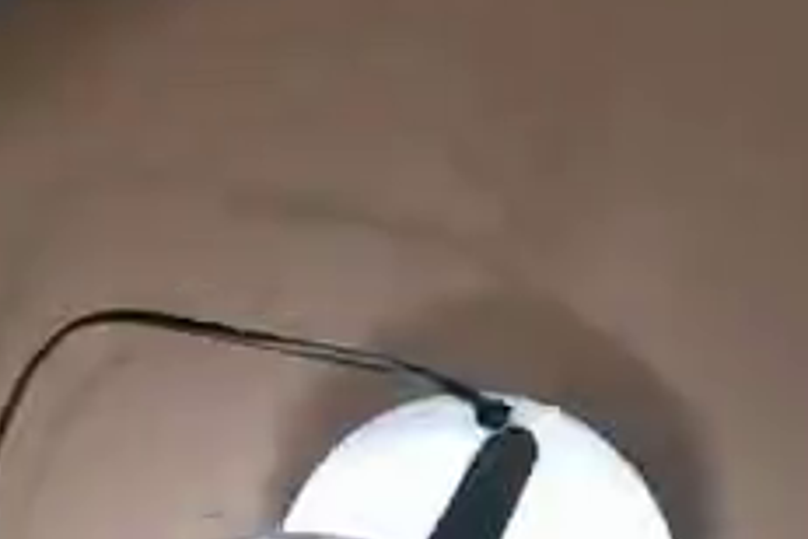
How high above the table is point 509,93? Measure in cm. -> Around 0.0 cm
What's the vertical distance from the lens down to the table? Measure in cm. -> Around 54.5 cm
